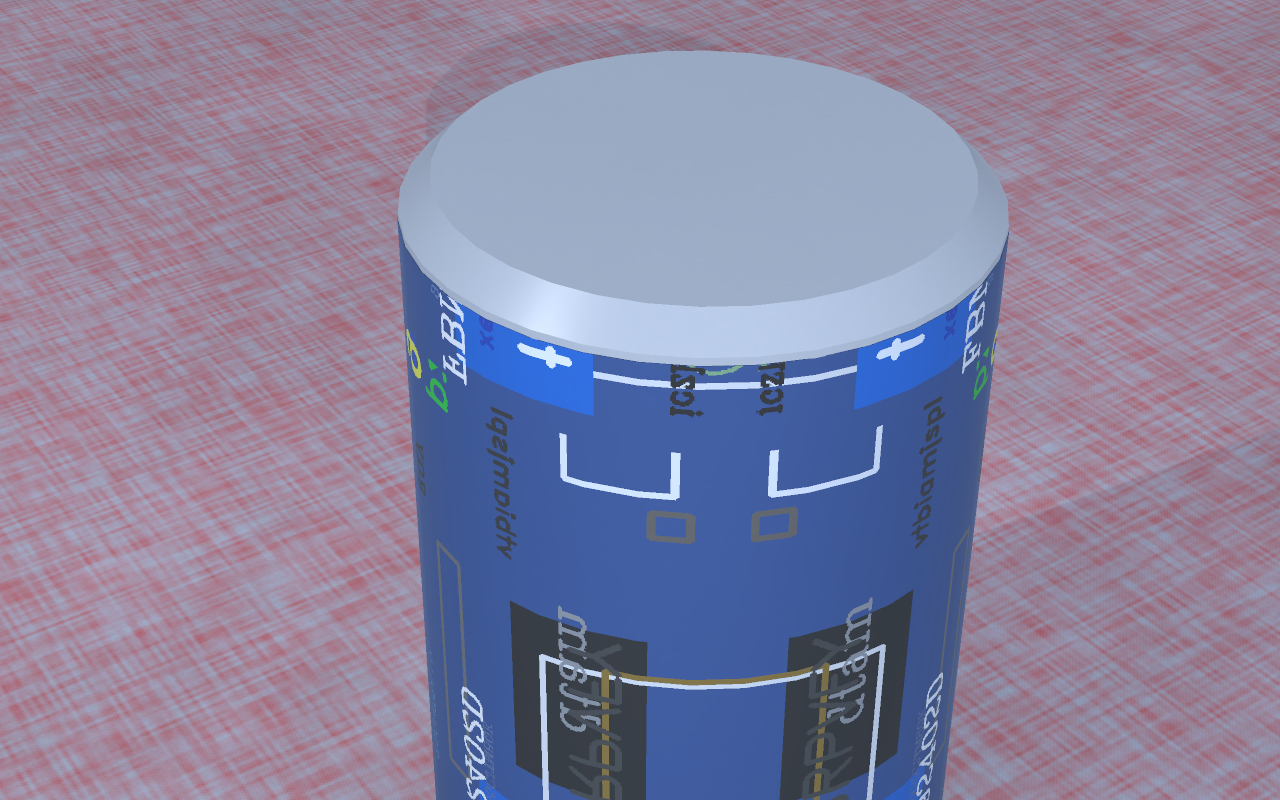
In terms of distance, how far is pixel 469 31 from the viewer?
0.55m

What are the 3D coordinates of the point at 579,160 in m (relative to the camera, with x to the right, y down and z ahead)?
(-0.007, -0.029, 0.255)

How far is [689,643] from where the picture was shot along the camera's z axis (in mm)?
248

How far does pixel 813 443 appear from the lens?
0.769 feet

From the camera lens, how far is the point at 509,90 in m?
0.27

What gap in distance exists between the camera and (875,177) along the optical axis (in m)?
0.25

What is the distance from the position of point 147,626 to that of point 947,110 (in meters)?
0.25

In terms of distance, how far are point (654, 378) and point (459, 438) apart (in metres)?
0.03

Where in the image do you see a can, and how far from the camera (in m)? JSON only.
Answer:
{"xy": [697, 430], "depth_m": 0.231}

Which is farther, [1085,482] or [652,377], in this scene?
[1085,482]

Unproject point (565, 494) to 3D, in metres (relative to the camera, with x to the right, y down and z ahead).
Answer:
(-0.009, 0.011, 0.241)

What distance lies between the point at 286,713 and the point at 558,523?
109 mm

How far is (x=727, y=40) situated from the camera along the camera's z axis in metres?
0.55

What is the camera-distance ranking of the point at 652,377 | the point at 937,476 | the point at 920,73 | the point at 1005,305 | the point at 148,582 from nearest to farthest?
1. the point at 652,377
2. the point at 937,476
3. the point at 148,582
4. the point at 1005,305
5. the point at 920,73

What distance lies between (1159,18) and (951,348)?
35.2cm

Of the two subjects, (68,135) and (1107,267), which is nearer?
(1107,267)

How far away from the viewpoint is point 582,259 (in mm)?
235

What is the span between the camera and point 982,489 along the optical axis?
386mm
